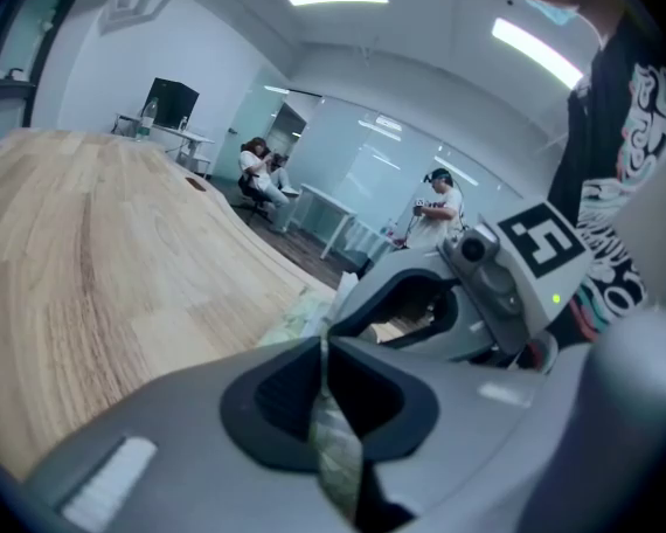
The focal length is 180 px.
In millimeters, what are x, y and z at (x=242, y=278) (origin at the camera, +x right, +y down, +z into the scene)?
(-129, 19, 234)

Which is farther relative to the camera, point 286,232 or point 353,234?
point 286,232

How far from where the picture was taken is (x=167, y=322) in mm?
124

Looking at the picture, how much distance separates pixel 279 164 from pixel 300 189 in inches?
51.34

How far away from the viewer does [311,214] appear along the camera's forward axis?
304.6 cm

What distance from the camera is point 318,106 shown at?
258.5cm

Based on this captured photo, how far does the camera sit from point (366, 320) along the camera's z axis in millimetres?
122

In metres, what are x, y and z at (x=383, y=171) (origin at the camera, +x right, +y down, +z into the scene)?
(0.828, -1.500, 2.527)

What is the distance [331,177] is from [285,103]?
7.090ft

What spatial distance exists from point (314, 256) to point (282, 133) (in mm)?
2874

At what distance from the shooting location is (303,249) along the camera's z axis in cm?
239.5

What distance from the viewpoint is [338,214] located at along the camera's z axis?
2.893 metres

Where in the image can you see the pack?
[337, 450]

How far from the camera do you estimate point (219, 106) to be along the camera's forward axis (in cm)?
190.1

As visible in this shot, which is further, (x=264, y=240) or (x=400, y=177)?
(x=400, y=177)

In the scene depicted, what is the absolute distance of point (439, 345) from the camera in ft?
0.336

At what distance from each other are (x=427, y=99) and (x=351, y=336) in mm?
3684

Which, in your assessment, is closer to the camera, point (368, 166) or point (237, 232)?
point (237, 232)
